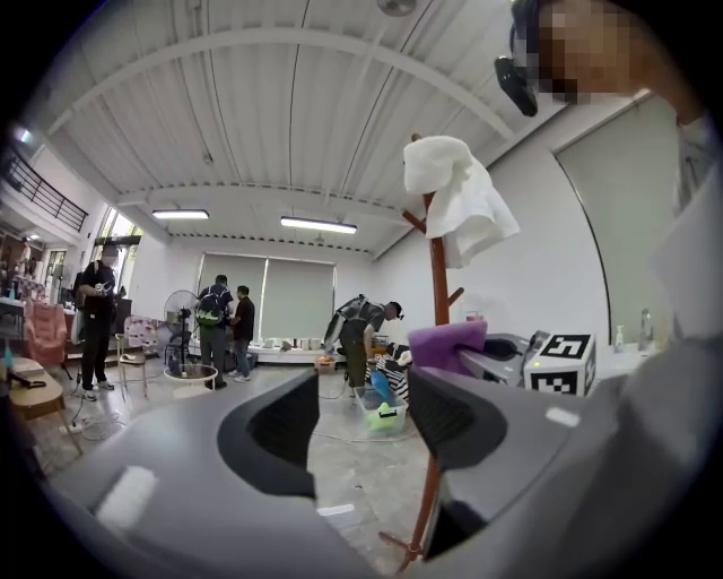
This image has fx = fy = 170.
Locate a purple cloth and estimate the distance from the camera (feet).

(449, 345), 0.8 ft

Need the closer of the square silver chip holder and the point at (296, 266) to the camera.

not in view

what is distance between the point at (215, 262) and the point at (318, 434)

14.0 ft

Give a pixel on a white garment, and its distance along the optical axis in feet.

(458, 198), 1.0 ft

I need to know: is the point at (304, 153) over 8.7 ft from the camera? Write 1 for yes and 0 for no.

0

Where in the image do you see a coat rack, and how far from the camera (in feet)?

(437, 295), 1.2 ft

